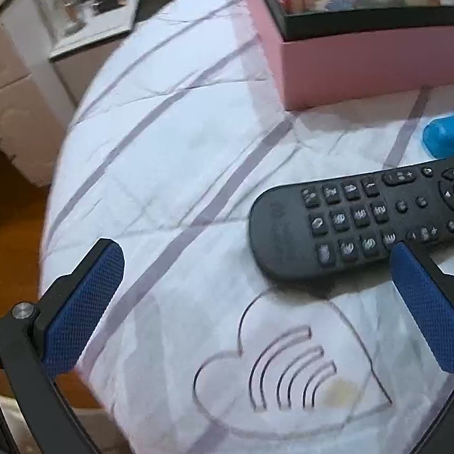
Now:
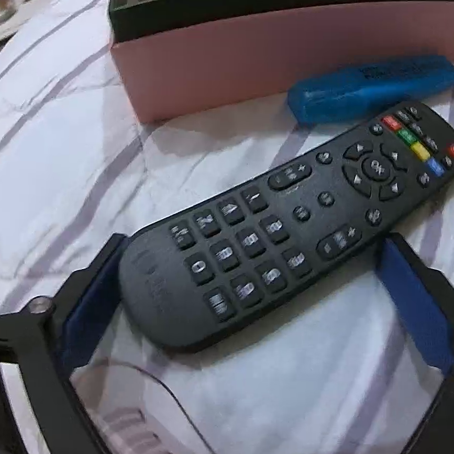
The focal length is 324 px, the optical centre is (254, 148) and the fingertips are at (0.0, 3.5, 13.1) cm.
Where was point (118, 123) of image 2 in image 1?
[266, 108]
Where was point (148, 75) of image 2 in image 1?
[307, 69]
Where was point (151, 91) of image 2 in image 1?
[306, 82]
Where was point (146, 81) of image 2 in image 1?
[304, 74]
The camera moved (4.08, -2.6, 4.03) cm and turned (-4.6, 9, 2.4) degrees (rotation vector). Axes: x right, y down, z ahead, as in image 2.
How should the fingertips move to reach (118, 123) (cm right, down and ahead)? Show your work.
Same point in image 1: (266, 108)
Lens distortion: too large to triangulate
Depth by eye ≈ 14.0 cm
Right of the camera ≈ -6.3 cm
Down from the camera ≈ -1.1 cm
From the fingertips = (right, down, depth) - fingertips = (-6.3, -1.1, 14.0) - (0.0, 3.5, 13.1) = (-6.3, -4.6, 0.9) cm
Would closing now pinch that exact spot? no
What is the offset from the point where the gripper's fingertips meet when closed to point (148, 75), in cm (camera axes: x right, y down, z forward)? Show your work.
Same point in image 1: (307, 69)
Lens distortion: too large to triangulate
Depth by eye ≈ 12.2 cm
Right of the camera ≈ -4.2 cm
Down from the camera ≈ -2.9 cm
From the fingertips = (right, down, depth) - fingertips = (-4.2, -2.9, 12.2) - (0.0, 3.5, 13.1) = (-4.2, -6.4, -0.9) cm
Would closing now pinch that exact spot? no
